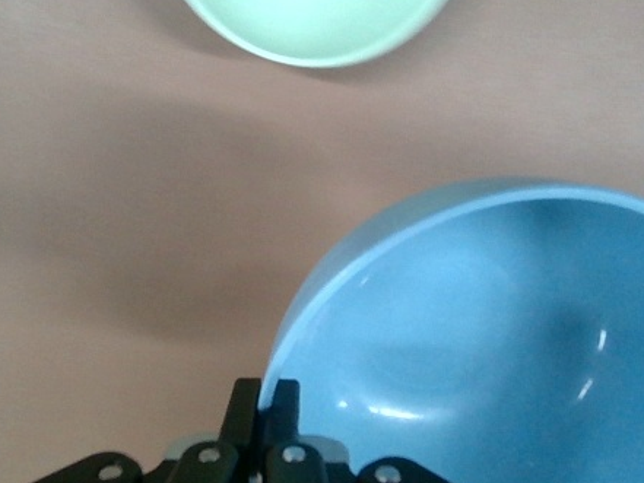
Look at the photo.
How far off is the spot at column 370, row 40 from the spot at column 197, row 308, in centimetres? 18.2 centimetres
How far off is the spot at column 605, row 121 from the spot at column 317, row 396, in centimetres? 25.0 centimetres
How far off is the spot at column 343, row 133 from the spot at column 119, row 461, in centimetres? 23.3 centimetres
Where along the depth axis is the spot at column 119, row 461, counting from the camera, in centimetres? 11.4 centimetres
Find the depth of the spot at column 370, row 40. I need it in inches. 10.1 inches
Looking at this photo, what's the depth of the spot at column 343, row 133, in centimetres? 31.5 centimetres
